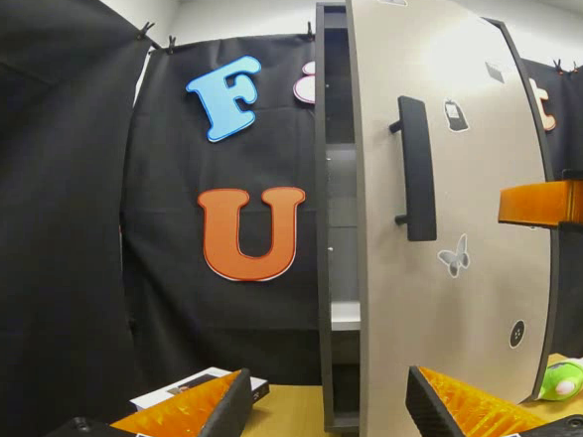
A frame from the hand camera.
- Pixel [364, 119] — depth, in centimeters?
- 23.9 centimeters.
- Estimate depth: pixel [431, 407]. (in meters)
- Pixel [431, 407] sits about 0.092 meters away.
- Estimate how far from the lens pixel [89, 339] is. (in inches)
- Estimated at 27.6 inches.
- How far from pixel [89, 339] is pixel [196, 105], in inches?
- About 35.1 inches, straight-line.
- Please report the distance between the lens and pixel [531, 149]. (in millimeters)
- Approximately 362 millimeters.
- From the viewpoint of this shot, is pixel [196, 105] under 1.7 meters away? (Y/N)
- Y
